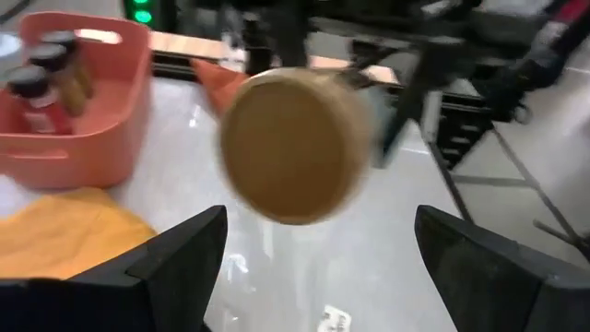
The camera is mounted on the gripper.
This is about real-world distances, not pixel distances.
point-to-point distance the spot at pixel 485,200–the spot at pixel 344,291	162cm
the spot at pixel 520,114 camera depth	75cm
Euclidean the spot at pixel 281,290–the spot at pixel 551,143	265cm
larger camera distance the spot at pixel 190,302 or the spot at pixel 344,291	the spot at pixel 344,291
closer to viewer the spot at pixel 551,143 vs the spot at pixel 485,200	the spot at pixel 485,200
